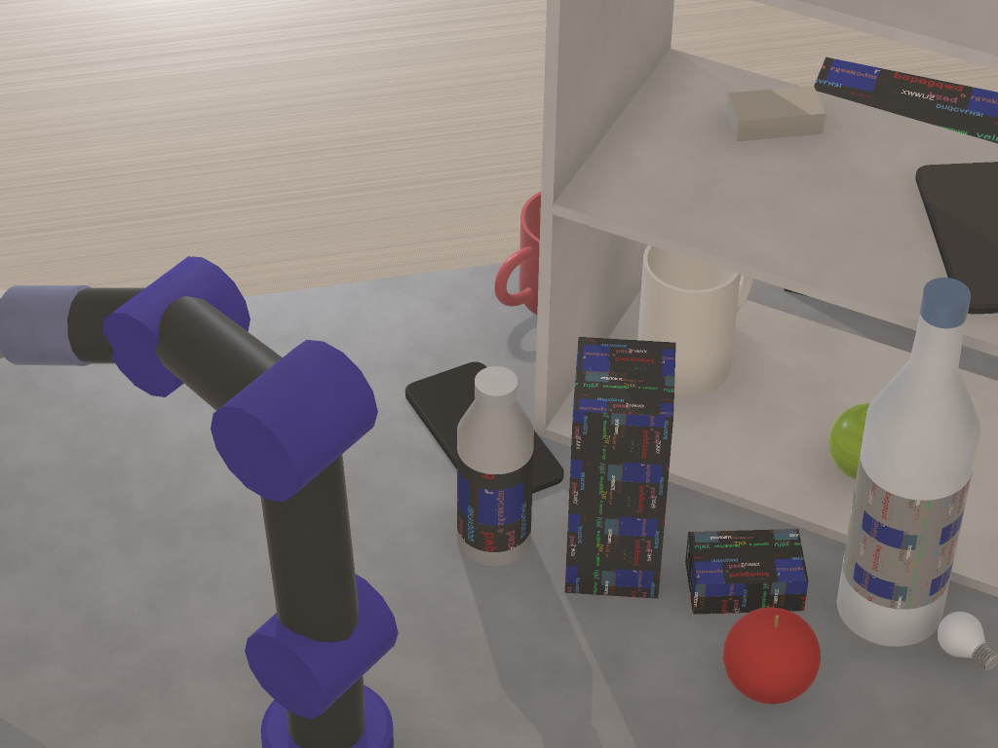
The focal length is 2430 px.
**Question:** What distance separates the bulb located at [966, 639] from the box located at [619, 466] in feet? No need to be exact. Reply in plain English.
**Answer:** The distance is about 1 foot.

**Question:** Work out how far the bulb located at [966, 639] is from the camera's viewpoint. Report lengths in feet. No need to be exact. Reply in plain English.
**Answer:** Estimated at 6 feet.

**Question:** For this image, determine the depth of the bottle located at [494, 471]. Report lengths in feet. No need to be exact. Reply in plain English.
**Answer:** Maybe 6 feet.

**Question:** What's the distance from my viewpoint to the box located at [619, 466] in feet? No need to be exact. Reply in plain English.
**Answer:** Somewhere near 5 feet.

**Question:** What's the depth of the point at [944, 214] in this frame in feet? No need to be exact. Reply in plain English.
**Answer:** Estimated at 6 feet.

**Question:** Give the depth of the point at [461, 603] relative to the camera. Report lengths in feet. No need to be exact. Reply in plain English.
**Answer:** Maybe 6 feet.

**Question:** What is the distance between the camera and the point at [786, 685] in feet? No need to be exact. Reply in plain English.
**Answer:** Maybe 5 feet.

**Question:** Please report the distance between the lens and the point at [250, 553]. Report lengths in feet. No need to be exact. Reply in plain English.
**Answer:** It's about 6 feet away.

